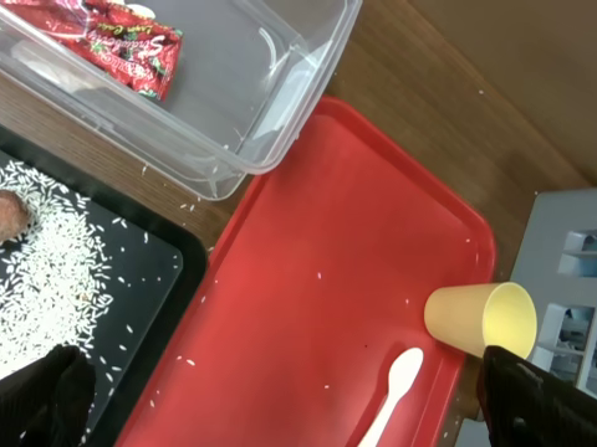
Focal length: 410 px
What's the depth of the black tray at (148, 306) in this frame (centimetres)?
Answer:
About 31.4 cm from the camera.
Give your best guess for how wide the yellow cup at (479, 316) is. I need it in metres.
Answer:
About 0.066 m across.
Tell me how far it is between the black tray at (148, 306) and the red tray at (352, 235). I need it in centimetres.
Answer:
I'd say 20.1 cm.
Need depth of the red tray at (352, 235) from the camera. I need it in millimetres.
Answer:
401 mm, roughly.
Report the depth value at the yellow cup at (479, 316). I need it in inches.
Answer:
It's 14.2 in away.
